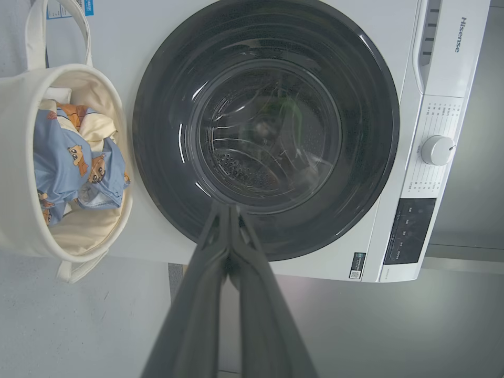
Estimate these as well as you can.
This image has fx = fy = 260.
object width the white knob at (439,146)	5.5cm
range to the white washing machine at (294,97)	49.0cm
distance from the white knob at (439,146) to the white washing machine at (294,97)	27.3cm
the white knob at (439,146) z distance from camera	45.1cm
